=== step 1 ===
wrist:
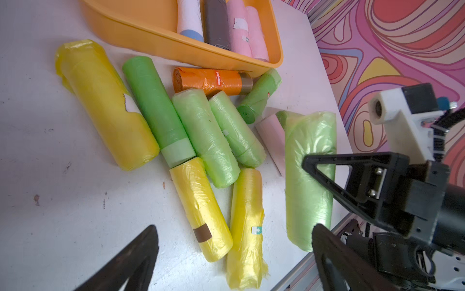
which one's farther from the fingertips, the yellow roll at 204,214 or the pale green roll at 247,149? pale green roll
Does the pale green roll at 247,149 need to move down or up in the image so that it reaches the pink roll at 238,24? up
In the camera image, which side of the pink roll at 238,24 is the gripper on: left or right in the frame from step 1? left
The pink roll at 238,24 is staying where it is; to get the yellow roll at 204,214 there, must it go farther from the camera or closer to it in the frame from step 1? farther
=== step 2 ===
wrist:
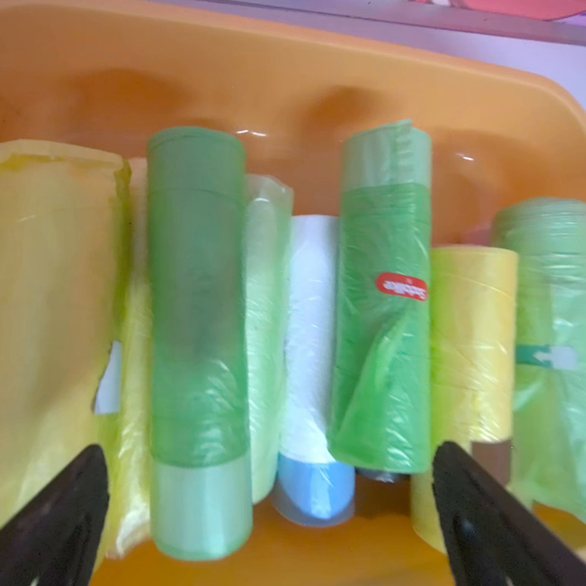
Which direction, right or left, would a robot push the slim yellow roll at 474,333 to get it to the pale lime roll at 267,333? left
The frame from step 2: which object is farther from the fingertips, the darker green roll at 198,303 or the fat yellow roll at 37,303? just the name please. fat yellow roll
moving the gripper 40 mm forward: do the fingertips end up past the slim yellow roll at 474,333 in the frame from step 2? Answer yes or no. No
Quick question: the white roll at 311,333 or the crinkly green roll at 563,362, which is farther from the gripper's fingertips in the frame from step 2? crinkly green roll
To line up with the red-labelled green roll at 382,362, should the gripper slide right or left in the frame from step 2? right
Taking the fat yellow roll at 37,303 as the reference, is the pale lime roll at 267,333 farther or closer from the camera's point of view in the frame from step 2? farther
